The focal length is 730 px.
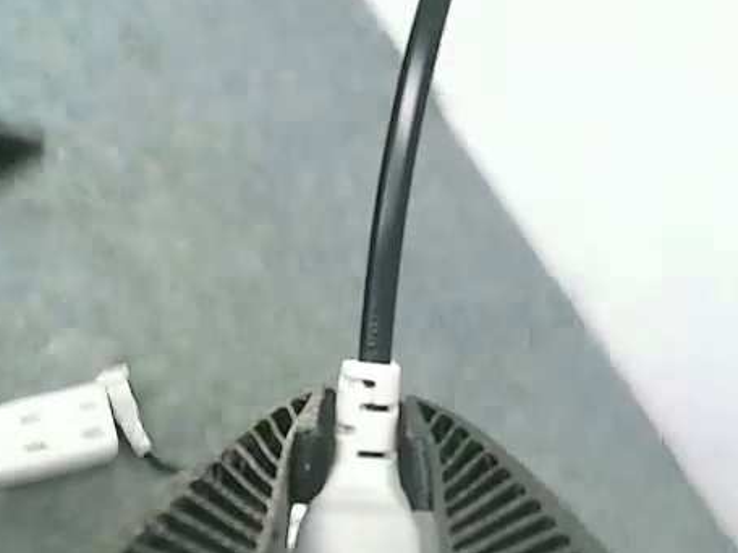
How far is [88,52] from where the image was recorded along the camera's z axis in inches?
17.19

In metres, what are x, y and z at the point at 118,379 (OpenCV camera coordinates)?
(-0.112, 0.046, 0.337)

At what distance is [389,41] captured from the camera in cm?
56.2

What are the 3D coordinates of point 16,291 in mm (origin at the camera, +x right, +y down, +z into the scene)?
(-164, 7, 356)

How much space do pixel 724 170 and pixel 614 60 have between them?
9.4 cm

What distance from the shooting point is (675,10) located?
1.314 feet

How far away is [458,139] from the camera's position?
0.547 m

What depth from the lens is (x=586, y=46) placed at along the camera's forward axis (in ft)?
1.468

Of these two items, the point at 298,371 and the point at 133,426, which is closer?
the point at 133,426

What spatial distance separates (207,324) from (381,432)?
282 mm

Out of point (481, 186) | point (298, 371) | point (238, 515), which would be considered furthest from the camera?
point (481, 186)

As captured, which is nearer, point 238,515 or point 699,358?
point 238,515

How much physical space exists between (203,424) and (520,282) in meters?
0.245

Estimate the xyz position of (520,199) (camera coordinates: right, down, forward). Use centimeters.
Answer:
(11.1, -5.6, 52.8)

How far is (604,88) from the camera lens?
1.472 ft

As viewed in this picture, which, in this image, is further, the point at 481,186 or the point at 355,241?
the point at 481,186

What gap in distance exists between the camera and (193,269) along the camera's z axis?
1.315 ft

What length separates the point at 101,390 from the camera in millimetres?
327

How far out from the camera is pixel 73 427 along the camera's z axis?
317mm

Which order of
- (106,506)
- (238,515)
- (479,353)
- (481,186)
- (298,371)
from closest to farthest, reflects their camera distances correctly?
(238,515), (106,506), (298,371), (479,353), (481,186)

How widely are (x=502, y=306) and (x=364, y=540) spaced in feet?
1.278

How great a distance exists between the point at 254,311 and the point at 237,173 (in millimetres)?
91

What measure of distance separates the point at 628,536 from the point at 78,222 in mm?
368
